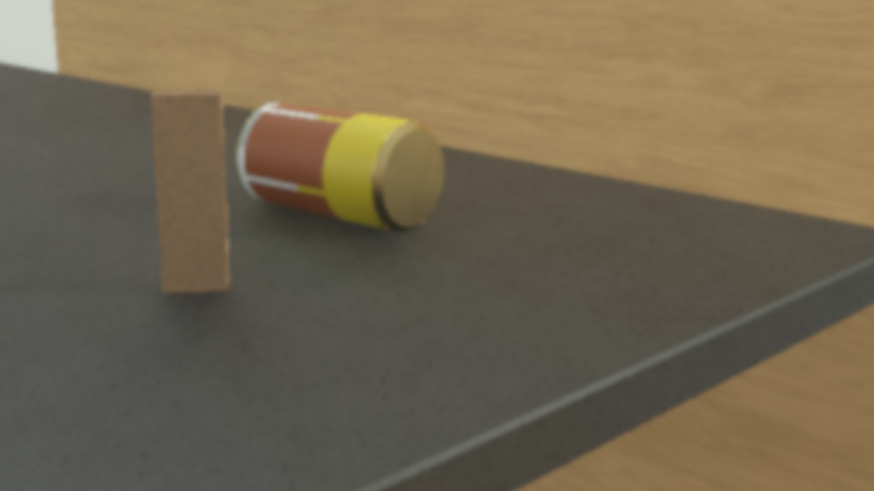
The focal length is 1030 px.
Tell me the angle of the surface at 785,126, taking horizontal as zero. 90°
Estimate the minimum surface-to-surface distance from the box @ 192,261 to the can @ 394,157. 11cm
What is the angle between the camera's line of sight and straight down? 74°
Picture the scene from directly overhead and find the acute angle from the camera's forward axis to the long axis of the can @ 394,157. 53°
